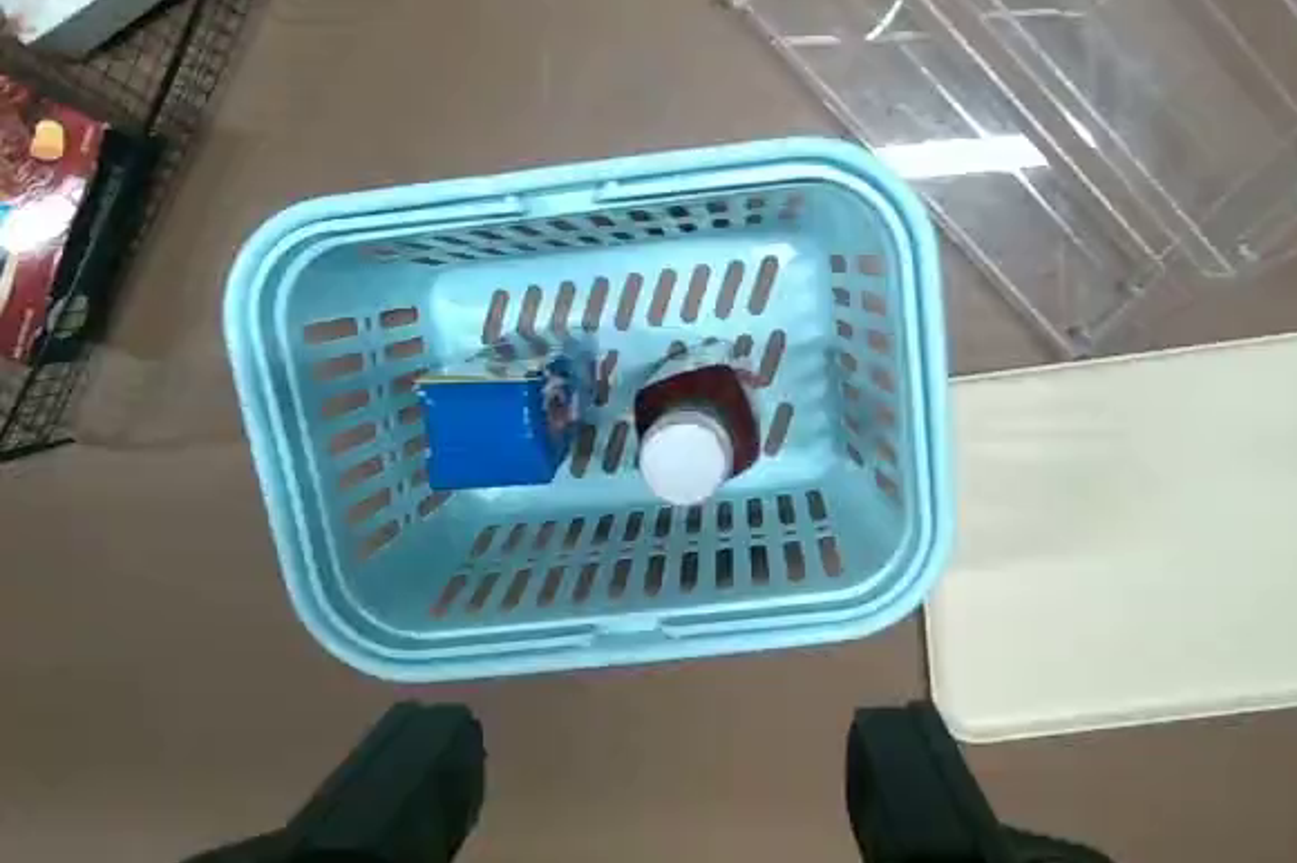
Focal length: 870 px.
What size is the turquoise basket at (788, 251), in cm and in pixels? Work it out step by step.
Real size ≈ 31.9 cm
Opposite edges: (253, 454), (944, 375)
Apparent size = sqrt((944 - 253)^2 + (454 - 375)^2) = 696 px
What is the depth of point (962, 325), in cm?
55.9
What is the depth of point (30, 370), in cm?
51.7
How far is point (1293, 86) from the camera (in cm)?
52.2
